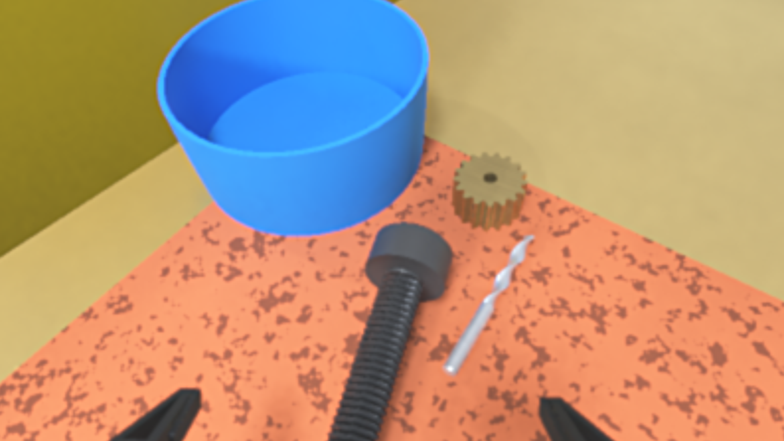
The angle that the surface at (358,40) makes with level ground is 87 degrees.
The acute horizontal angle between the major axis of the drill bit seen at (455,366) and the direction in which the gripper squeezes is 58 degrees.
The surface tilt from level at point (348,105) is 0 degrees.
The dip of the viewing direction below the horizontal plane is 52 degrees.
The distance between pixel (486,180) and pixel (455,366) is 4 inches.
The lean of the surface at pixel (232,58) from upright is 3 degrees.
